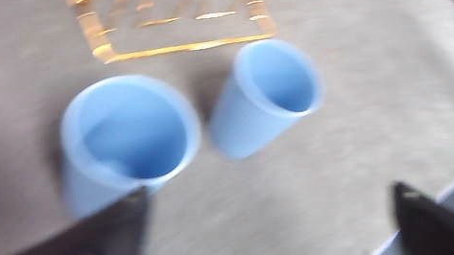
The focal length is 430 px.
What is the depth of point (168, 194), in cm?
39.4
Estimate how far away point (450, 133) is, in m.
0.644
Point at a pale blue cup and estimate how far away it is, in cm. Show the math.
Position in the image: (272, 89)
Opposite edges: (209, 127), (307, 59)
Size in pixels = √((307 − 209)² + (127 − 59)²) = 119 px
Actual size ≈ 12.2 cm
Distance = focal length × actual size / size in pixels = 430 × 12.2 / 119 = 44.1 cm
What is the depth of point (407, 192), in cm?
12.4
